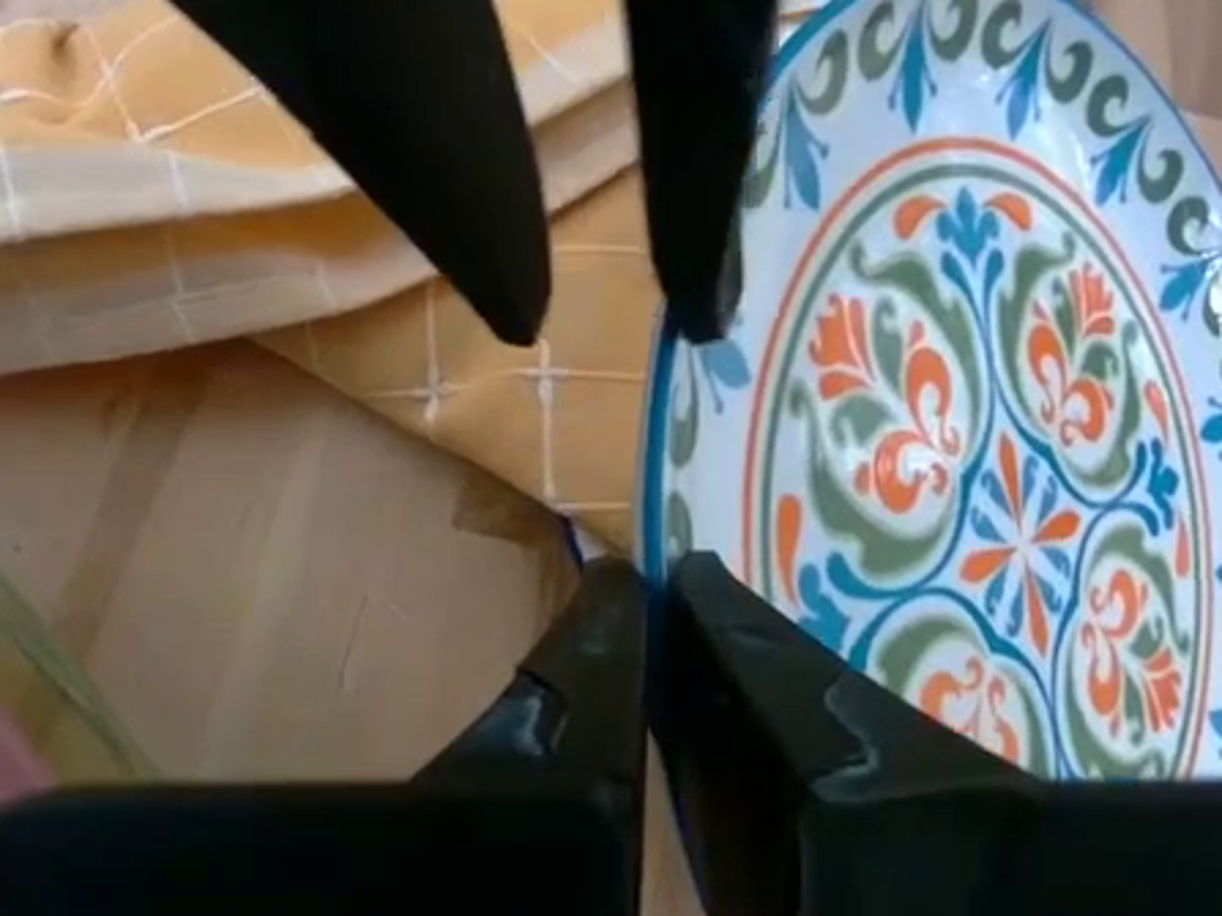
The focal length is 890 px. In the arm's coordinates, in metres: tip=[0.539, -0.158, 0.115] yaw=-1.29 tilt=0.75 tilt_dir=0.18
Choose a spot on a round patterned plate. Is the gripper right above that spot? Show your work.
Round patterned plate: pixel (999, 460)
Where the gripper would land: (566, 712)
Gap right in the image ≈ 0.069 m
Gap up in the image ≈ 0.034 m
Image right, in the arm's axes = (cos(yaw), sin(yaw)) = (cos(-1.29), sin(-1.29)) = (0.277, -0.961)
Image up, in the arm's axes = (-sin(yaw), cos(yaw)) = (0.961, 0.277)
Move = gap right × image right + gap up × image up = 0.069 × (0.277, -0.961) + 0.034 × (0.961, 0.277) = (0.052, -0.057) m
Goal = tip + move = (0.539, -0.158) + (0.052, -0.057) = (0.591, -0.215) m
Distance to move = √(0.052² + (-0.057)²) = 0.077 m
Lined up (within 0.02 m)? 0.077 ≥ 0.02, so no
